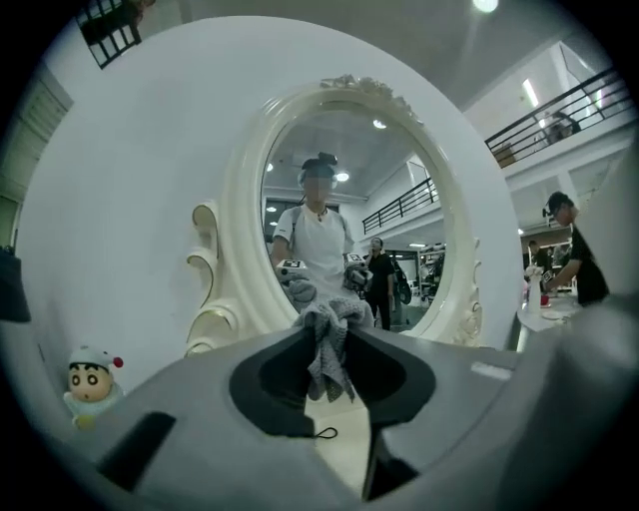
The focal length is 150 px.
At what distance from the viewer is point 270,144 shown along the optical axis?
0.209 metres

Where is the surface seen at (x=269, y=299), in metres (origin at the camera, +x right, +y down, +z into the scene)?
(-0.063, 0.054, 0.167)

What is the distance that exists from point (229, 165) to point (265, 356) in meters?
0.224

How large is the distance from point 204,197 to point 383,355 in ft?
0.777

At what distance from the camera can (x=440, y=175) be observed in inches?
12.92

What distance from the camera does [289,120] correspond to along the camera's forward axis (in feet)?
0.731

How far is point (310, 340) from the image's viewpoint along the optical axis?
9.4 centimetres

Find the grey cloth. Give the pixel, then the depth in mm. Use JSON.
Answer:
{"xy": [327, 359], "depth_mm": 94}

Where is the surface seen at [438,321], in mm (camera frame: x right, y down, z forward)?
(246, 145, 260)

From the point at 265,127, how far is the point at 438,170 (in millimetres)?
436

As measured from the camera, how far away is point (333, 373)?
8.9 centimetres

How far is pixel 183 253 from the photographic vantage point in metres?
0.142

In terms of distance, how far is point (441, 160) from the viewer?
30.9 centimetres

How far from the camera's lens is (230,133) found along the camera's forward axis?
17.2cm

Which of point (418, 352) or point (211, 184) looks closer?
point (418, 352)

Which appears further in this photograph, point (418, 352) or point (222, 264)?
point (222, 264)

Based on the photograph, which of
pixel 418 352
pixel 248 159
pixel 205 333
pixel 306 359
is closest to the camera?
pixel 418 352

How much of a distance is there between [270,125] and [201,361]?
0.301 m
